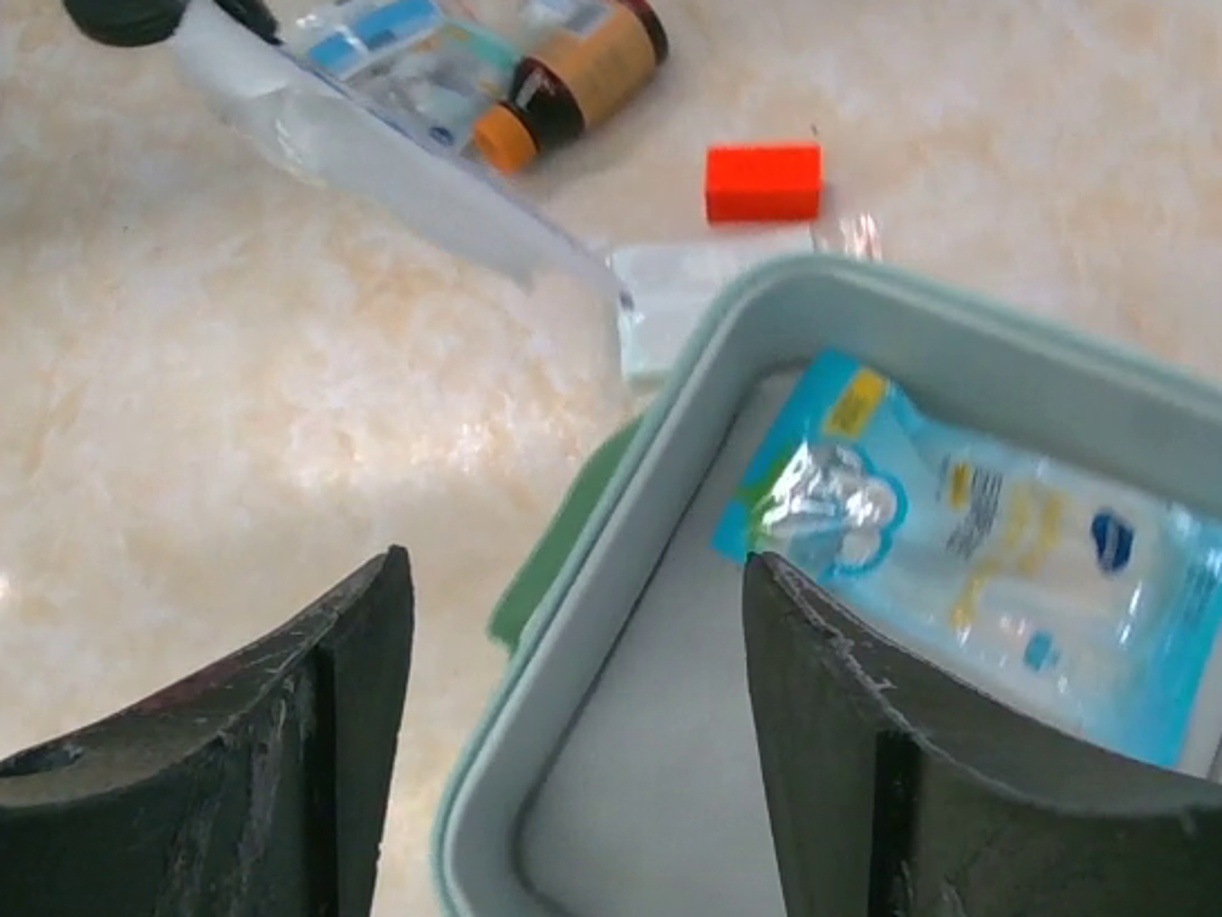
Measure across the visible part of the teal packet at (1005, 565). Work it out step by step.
Actual size ≈ 17.4 cm
Edges: (756, 455), (1209, 655)
Size in pixels = √((1209 - 756)² + (655 - 455)²) = 495 px
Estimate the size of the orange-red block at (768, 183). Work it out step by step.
Actual size ≈ 4.9 cm
Edges: (707, 183), (821, 183)
Size in pixels = 821 - 707 = 114 px
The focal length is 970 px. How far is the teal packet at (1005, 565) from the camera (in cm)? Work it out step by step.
Distance = focal length · actual size / size in pixels = 970 · 17.4 / 495 = 34.1 cm
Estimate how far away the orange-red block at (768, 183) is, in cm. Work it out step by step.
Distance = focal length · actual size / size in pixels = 970 · 4.9 / 114 = 41.7 cm
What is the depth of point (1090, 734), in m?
0.33
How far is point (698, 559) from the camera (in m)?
0.38
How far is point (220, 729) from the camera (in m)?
0.08
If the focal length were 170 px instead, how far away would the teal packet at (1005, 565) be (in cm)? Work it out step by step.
Distance = focal length · actual size / size in pixels = 170 · 17.4 / 495 = 6.0 cm
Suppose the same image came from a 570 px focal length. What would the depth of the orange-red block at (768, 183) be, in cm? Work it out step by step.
Distance = focal length · actual size / size in pixels = 570 · 4.9 / 114 = 24.5 cm
